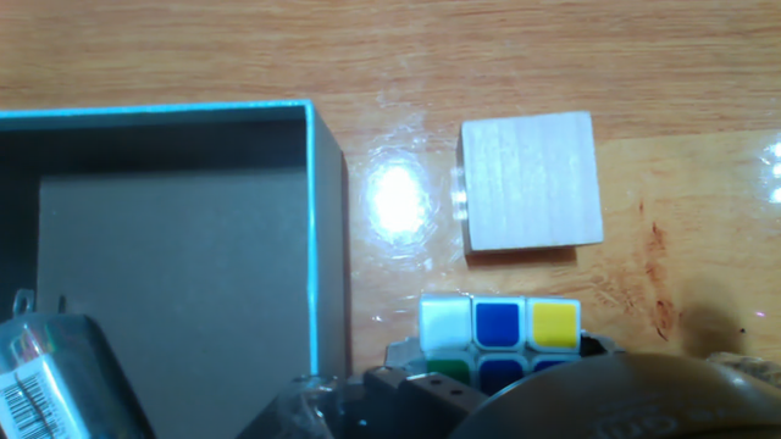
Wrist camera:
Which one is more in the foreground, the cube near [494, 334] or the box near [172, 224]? The cube.
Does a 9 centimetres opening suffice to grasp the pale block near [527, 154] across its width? Yes.
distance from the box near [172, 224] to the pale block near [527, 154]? ~16.4 centimetres.
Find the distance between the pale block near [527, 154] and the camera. ~20.7 centimetres.
